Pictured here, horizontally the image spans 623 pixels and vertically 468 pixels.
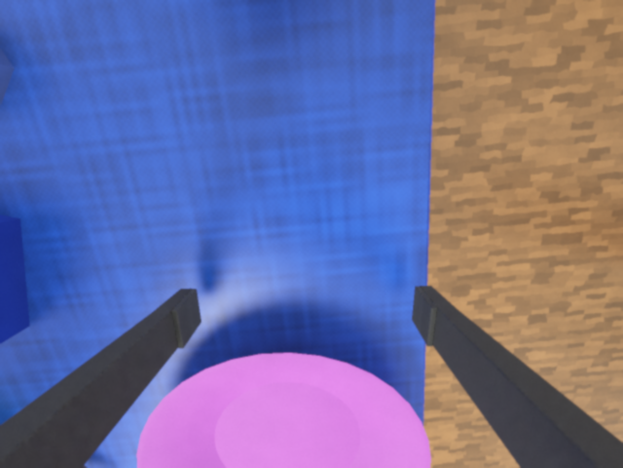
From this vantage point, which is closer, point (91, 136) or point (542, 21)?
point (91, 136)

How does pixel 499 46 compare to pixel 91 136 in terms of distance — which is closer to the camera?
pixel 91 136

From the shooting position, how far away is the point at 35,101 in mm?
112

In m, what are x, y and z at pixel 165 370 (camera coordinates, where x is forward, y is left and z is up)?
(0.149, 0.081, -0.075)

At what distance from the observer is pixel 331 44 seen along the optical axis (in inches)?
4.27

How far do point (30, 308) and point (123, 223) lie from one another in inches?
2.78

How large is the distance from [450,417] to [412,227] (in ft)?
4.335

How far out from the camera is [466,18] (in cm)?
71.8

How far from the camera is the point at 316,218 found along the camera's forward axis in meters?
0.128

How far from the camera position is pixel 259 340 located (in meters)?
0.145

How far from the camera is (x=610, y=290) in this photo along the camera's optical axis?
94.7 centimetres

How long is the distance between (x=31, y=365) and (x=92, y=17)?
17.5cm

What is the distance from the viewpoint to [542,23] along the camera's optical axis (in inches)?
28.53

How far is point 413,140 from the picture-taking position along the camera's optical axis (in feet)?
0.391

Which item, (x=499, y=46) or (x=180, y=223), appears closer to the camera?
(x=180, y=223)

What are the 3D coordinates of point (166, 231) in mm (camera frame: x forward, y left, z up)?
(128, 69, 1)

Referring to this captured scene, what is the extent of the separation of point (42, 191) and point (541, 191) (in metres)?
1.121
